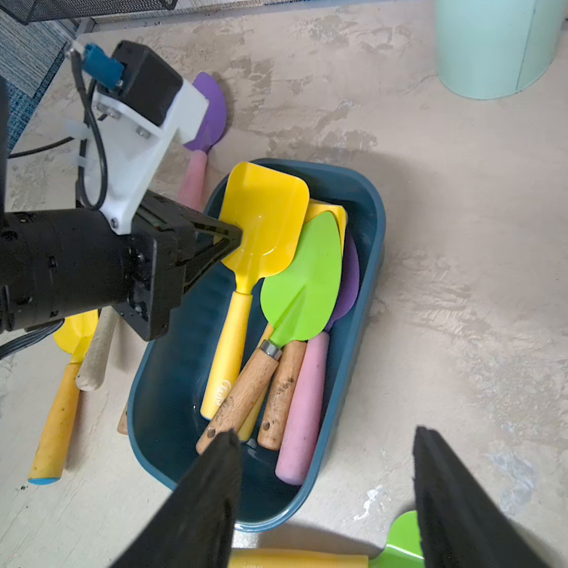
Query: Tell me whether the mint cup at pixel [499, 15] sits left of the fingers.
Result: Nope
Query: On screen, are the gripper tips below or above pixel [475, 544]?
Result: Above
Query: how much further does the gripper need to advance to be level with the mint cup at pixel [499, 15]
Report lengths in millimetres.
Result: 264
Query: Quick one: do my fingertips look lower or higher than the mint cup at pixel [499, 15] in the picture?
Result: Lower
